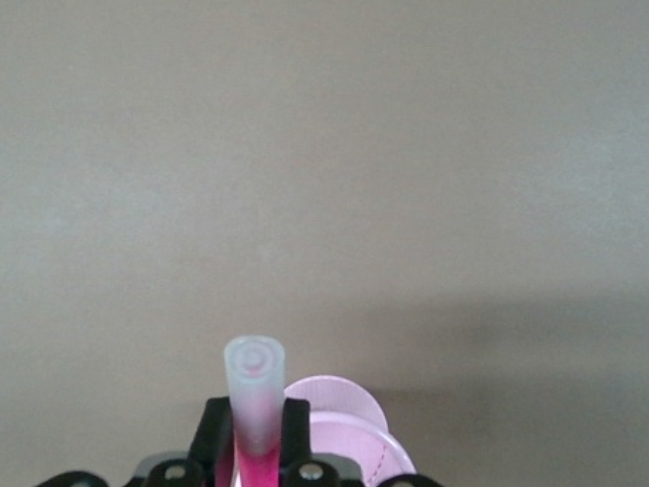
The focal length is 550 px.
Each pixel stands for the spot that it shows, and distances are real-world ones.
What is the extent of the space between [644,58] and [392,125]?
16.7 cm

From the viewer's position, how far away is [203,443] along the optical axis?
13.3 cm

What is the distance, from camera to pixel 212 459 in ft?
0.418

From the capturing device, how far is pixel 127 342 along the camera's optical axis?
35.6cm

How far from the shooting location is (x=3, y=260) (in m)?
0.357

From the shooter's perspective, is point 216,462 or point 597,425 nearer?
point 216,462

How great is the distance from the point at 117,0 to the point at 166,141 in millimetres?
102

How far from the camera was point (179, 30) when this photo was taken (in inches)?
14.28

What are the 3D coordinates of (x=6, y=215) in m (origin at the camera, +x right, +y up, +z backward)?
(-0.215, 0.019, -0.358)

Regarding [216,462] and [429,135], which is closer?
[216,462]

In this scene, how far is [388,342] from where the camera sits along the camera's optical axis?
359mm

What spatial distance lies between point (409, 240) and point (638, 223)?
0.480ft

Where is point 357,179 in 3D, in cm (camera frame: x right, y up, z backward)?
(2.1, 4.2, -36.2)

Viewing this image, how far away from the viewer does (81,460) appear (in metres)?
0.354

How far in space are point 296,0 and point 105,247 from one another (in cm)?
20.7

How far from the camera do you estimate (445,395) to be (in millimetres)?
358

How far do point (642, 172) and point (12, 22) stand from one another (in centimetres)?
43.0

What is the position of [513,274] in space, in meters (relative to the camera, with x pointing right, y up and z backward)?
(0.121, -0.020, -0.361)

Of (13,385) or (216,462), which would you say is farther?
(13,385)

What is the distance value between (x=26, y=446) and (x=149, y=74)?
0.263 meters

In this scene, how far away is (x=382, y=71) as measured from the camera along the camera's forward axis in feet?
1.194
